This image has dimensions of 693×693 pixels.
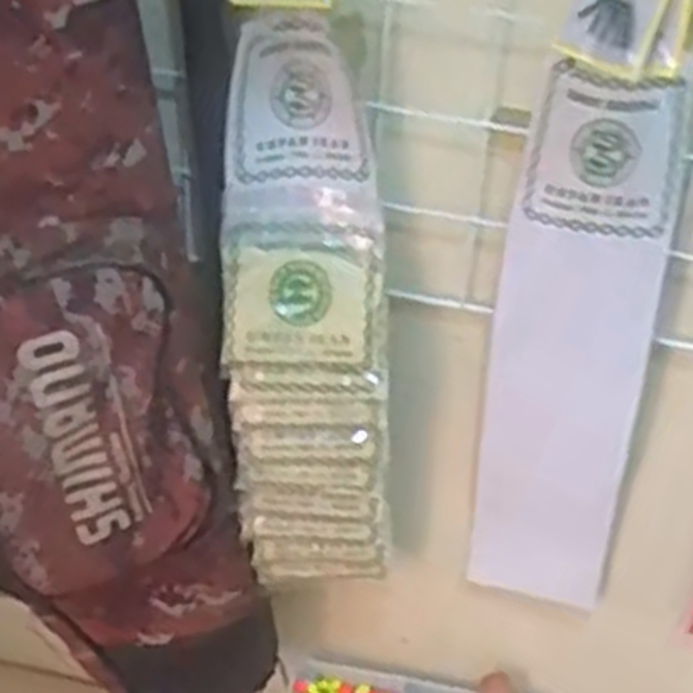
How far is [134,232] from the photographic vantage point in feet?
2.239

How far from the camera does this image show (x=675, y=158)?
2.150ft

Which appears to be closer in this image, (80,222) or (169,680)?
(80,222)

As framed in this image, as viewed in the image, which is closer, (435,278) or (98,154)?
(98,154)

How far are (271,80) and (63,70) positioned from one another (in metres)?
0.116

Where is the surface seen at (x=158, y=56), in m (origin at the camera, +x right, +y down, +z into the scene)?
(-0.106, -0.162, 0.708)

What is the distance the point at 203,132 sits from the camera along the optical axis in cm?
70.9

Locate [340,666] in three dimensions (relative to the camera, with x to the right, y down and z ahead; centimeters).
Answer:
(-0.5, 25.5, 93.9)

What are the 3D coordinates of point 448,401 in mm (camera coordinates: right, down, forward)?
(68, 37, 802)

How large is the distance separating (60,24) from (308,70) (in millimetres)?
140

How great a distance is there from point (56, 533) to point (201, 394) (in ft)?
0.402

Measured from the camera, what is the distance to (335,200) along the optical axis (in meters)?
0.725

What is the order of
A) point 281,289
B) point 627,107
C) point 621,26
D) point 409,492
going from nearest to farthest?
point 621,26, point 627,107, point 281,289, point 409,492

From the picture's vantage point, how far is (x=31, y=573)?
0.734 m

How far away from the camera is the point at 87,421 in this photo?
2.312 feet

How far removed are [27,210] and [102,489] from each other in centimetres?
17.4

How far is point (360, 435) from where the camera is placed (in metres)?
0.754

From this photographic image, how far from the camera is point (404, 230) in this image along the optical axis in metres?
0.738

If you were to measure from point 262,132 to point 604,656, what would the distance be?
17.98 inches

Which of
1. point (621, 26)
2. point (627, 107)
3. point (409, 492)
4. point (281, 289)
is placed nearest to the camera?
point (621, 26)

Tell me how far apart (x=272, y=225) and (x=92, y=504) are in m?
0.201

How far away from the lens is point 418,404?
0.820m

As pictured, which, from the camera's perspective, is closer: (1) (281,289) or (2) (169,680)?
(1) (281,289)
